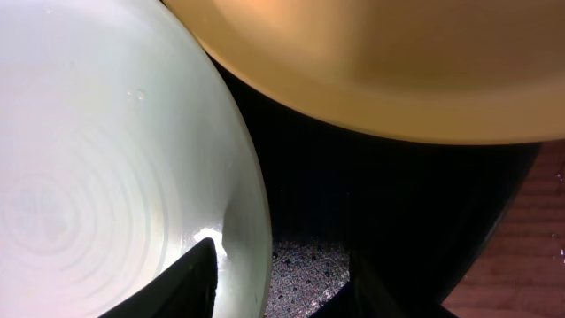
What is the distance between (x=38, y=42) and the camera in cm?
10.5

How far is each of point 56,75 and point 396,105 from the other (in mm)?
122

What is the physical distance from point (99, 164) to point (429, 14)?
0.12 m

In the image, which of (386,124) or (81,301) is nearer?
(386,124)

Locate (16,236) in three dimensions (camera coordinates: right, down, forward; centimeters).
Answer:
(-11.3, 3.3, 12.0)

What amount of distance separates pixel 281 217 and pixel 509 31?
90 millimetres

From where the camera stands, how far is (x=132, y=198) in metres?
0.11

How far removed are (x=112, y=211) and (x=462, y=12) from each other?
13.8cm

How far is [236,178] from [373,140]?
4.9cm

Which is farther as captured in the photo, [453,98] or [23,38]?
[23,38]

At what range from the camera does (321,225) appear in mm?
106

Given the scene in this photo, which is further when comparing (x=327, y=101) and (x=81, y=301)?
(x=81, y=301)

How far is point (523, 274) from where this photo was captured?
0.335 feet

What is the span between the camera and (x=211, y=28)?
8.8cm

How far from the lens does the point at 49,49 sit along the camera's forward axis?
0.10m

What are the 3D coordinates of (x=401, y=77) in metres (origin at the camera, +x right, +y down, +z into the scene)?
(0.035, -0.024, 0.086)

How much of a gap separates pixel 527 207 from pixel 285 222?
84 millimetres

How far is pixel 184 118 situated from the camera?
0.10m

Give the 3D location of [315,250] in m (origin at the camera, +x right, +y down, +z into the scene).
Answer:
(0.012, 0.034, 0.107)

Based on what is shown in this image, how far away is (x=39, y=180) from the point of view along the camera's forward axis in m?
0.12

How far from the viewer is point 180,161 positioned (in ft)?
0.35
